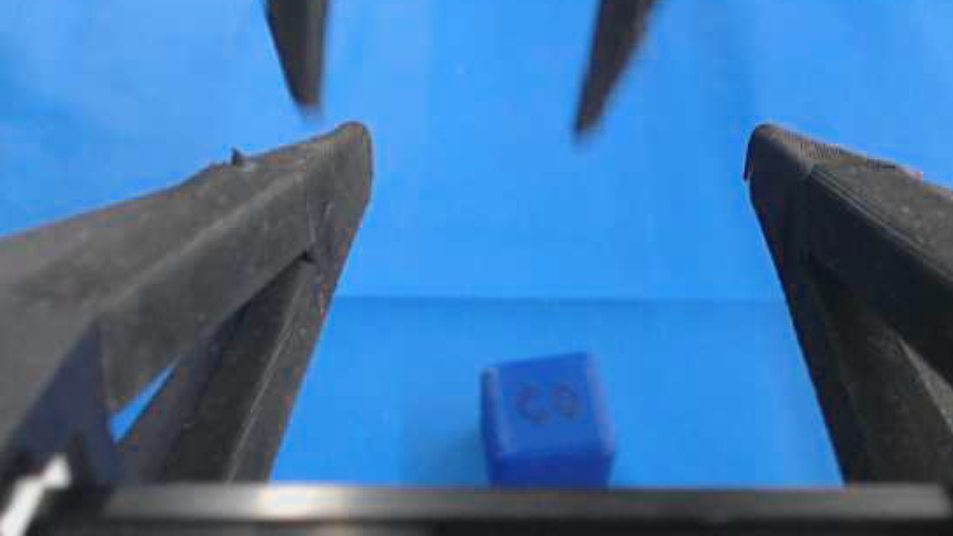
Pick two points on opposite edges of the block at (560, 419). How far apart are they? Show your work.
Actual size ≈ 3.9 cm
Edges: (482, 419), (607, 419)
Size in pixels = 607 − 482 = 125 px
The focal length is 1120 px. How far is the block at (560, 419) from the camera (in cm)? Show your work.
Distance from the camera = focal length × actual size ÷ size in pixels = 1120 × 3.9 ÷ 125 = 34.9 cm
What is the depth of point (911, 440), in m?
0.12
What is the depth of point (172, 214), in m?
0.12
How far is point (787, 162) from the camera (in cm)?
14.4
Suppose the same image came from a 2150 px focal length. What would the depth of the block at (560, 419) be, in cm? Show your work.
Distance from the camera = focal length × actual size ÷ size in pixels = 2150 × 3.9 ÷ 125 = 67.1 cm
